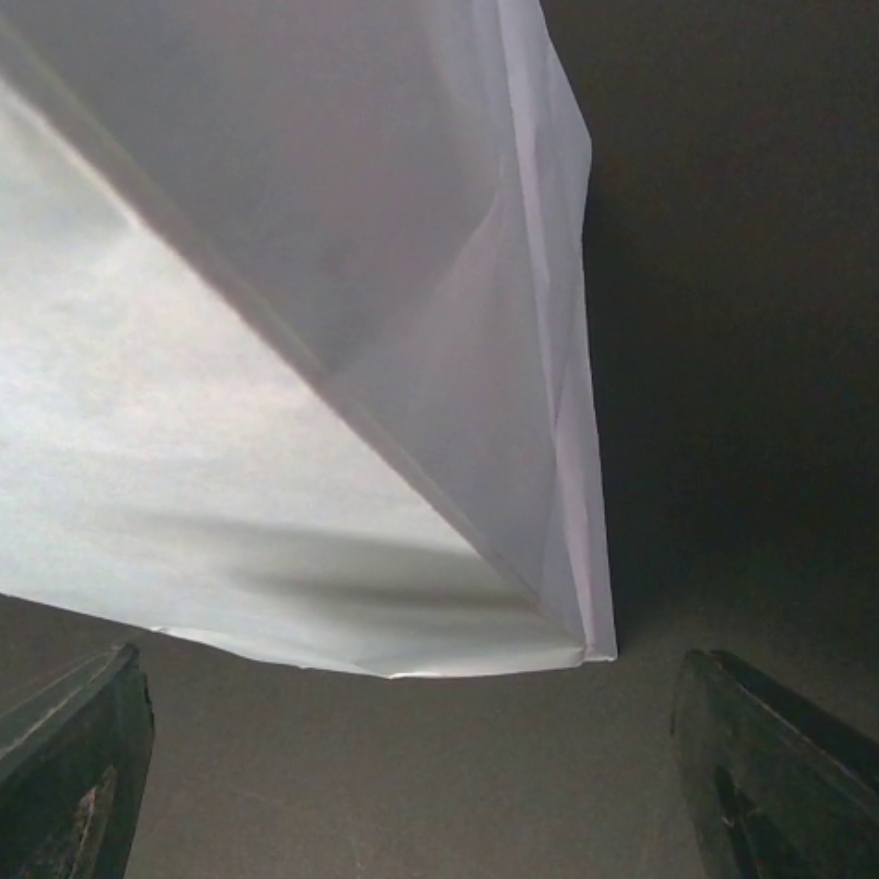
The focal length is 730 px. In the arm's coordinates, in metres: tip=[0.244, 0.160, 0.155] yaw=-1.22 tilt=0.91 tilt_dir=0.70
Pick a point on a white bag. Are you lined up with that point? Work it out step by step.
White bag: at (178, 360)
Where the gripper would land if lowered vertically: (612, 711)
Gap right in the picture ≈ 0.012 m (measured parallel to the ground, though from here the point appears left of the landing spot)
Gap up in the picture ≈ 0.016 m
Picture right, in the arm's axes = (cos(yaw), sin(yaw)) = (cos(-1.22), sin(-1.22)) = (0.344, -0.939)
Picture up, in the arm's axes = (-sin(yaw), cos(yaw)) = (0.939, 0.344)
Move = gap right × picture right + gap up × picture up = 0.012 × (0.344, -0.939) + 0.016 × (0.939, 0.344) = (0.019, -0.006) m
Goal = tip + move = (0.244, 0.160) + (0.019, -0.006) = (0.263, 0.154) m
Distance to move = √(0.019² + (-0.006)²) = 0.01992 m
Lined up (within 0.02 m)? 0.01992 < 0.02, so yes
